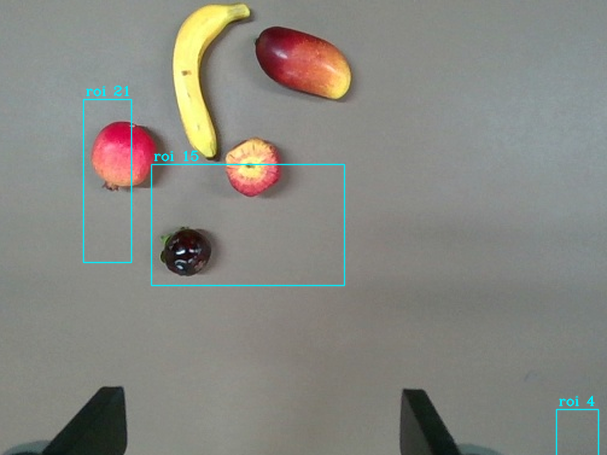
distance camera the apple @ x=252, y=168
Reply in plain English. Approximately 55.4 cm.
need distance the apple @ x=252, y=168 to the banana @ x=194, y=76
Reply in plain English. Around 13.5 cm, point to point.
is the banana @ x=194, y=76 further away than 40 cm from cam Yep
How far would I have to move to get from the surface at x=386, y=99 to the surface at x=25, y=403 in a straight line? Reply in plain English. The distance is about 66.6 cm.
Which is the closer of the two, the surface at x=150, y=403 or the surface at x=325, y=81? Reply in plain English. The surface at x=325, y=81 is nearer.
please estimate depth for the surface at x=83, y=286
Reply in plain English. Close to 63.9 cm.
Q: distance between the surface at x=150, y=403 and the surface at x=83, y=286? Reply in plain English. They're about 19.3 cm apart.
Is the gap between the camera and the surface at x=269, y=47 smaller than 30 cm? Nope
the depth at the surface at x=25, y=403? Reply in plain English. Its depth is about 66.3 cm.
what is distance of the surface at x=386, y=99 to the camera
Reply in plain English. Roughly 60.3 cm from the viewpoint.
